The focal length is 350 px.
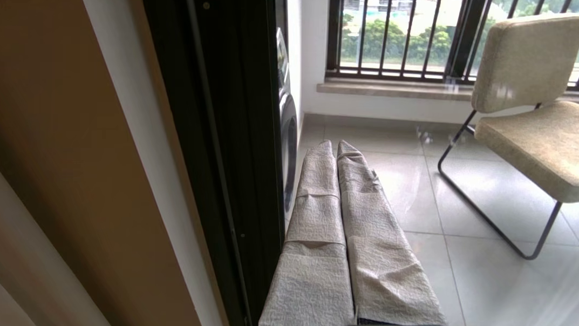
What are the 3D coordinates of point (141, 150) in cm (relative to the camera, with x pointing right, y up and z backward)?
(-15.4, 1.2, -37.2)

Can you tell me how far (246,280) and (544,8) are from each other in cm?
197.7

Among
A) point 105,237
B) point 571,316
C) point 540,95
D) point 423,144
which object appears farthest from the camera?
point 423,144

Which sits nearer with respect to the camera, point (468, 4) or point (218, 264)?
point (218, 264)

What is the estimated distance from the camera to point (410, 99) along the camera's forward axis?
2.033 meters

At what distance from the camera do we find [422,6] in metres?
1.830

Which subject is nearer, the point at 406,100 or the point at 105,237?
the point at 105,237

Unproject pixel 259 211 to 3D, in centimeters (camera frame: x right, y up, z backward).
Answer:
(-5.0, -8.2, -59.2)

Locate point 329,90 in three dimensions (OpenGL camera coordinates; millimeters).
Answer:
(232, 414, -2050)

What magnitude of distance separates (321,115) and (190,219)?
173.7cm

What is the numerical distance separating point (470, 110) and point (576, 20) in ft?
2.172

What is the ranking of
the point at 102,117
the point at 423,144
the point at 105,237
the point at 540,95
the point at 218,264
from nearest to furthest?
the point at 102,117, the point at 105,237, the point at 218,264, the point at 540,95, the point at 423,144

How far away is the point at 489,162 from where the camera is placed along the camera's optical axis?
1.875 m

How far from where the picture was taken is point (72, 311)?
49.0 cm

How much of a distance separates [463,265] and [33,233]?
1447mm

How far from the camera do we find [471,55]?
6.380 ft

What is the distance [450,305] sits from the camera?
125.8 centimetres

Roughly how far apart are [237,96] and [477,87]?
55.05 inches

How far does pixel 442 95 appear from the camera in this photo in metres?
1.993

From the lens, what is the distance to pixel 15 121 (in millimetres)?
359

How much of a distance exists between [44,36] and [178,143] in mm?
179

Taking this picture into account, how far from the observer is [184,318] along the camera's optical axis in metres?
0.565

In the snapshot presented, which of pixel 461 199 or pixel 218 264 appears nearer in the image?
pixel 218 264
